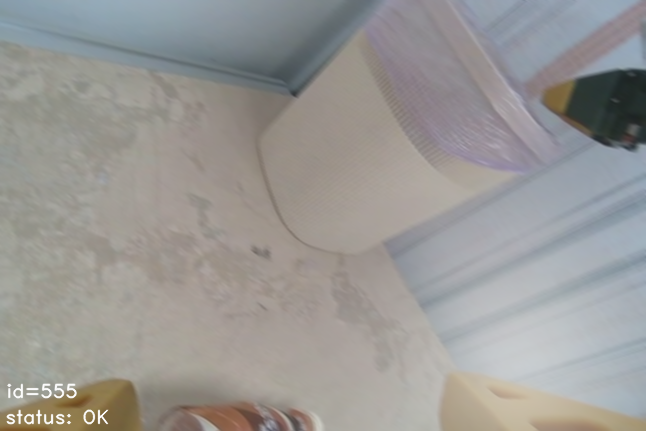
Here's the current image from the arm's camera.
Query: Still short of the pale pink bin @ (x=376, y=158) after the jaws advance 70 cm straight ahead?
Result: No
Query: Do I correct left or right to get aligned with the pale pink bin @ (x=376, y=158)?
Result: Pretty sure it's right.
